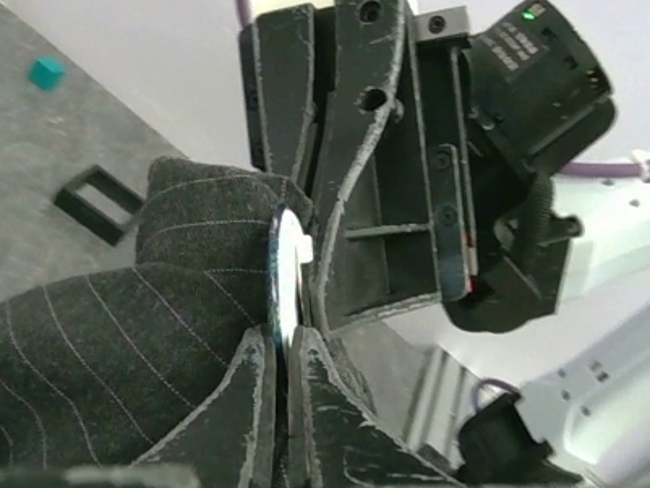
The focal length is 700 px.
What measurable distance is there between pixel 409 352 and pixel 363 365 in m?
0.103

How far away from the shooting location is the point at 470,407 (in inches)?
32.03

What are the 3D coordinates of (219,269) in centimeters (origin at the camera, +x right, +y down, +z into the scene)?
(-2.6, 0.7, 17.3)

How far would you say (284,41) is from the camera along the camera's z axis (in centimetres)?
22.7

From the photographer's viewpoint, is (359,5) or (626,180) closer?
(359,5)

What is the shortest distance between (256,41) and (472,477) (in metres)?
0.420

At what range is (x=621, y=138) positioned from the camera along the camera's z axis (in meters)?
0.740

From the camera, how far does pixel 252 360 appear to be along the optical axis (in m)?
0.121

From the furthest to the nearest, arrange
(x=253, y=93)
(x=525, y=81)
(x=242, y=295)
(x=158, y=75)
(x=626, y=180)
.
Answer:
(x=158, y=75) → (x=626, y=180) → (x=525, y=81) → (x=253, y=93) → (x=242, y=295)

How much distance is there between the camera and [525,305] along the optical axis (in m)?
0.343

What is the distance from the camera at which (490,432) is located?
541 millimetres

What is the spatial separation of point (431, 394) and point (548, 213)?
0.480 meters

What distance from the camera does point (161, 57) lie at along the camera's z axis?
84.6cm

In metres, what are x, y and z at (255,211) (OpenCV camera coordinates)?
(-0.017, -0.008, 0.172)

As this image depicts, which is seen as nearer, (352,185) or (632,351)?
(352,185)

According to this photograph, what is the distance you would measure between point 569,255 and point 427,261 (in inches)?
6.32

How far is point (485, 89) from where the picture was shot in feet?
0.969

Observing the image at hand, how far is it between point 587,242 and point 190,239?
0.797 feet

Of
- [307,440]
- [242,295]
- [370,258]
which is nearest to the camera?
[307,440]

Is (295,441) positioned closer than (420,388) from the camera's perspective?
Yes

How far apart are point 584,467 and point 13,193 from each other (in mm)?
504

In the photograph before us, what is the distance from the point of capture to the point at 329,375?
4.48 inches

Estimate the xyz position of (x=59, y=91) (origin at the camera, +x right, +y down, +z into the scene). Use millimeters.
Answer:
(-293, -168, 760)
